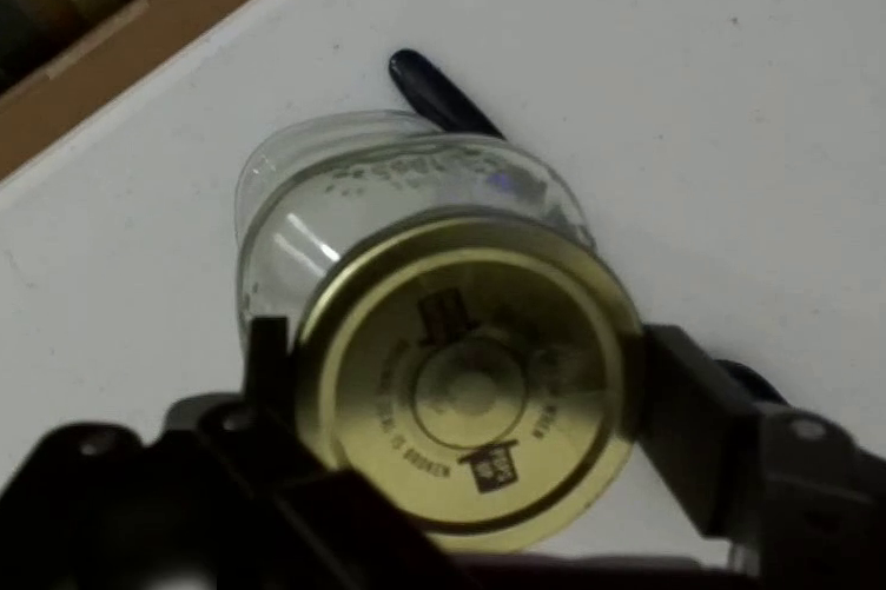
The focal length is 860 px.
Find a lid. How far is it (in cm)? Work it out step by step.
Pixel: (468, 333)
Endpoints: (333, 271), (617, 469)
Span in the image = √((617 - 333)² + (469 - 271)²) = 346 px
Real span ≈ 6.3 cm
Distance from the camera = focal length × real span / span in the image = 860 × 6.3 / 346 = 15.7 cm
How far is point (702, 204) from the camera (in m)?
0.34
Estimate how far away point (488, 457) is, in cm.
15.2
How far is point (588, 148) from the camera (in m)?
0.33
